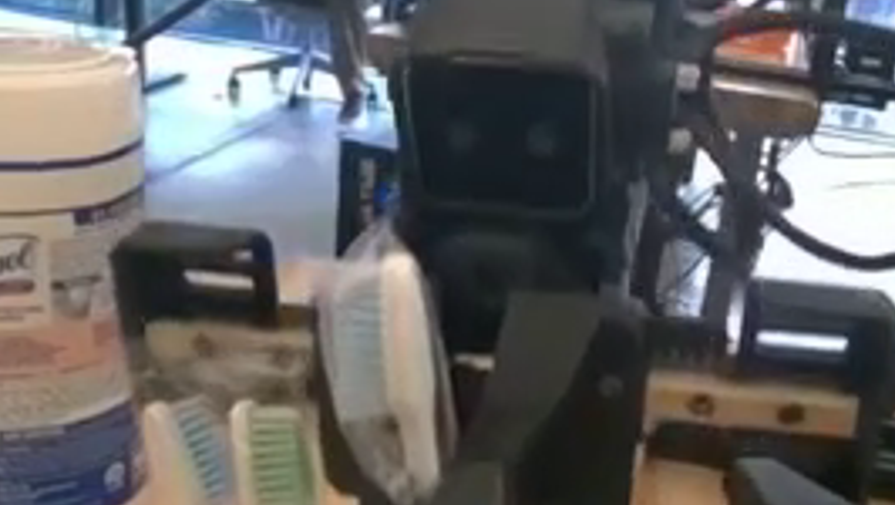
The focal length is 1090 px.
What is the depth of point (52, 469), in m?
0.460
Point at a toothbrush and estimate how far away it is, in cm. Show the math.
Location: (375, 324)
Edge pixels: (331, 391), (434, 374)
Span in pixels = sqrt((434 - 331)**2 + (391 - 374)**2) = 104 px
Actual span ~ 1.9 cm
Depth = focal length * actual span / span in pixels = 1090 * 1.9 / 104 = 19.9 cm
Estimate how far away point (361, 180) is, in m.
2.553
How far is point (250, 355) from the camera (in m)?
0.267
